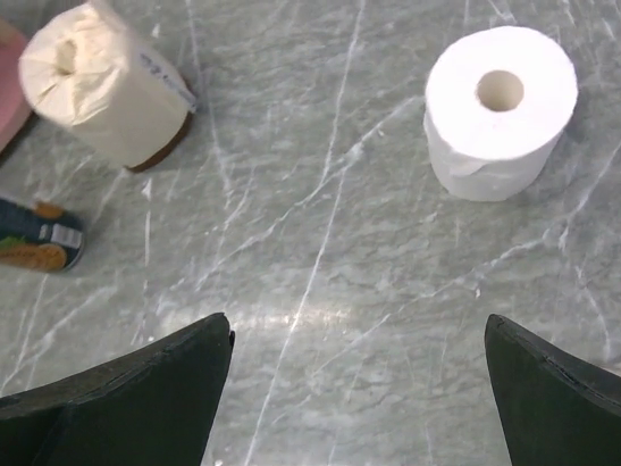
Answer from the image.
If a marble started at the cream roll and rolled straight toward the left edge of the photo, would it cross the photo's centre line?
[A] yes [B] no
[B] no
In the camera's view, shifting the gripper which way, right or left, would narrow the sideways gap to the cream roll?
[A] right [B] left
[B] left
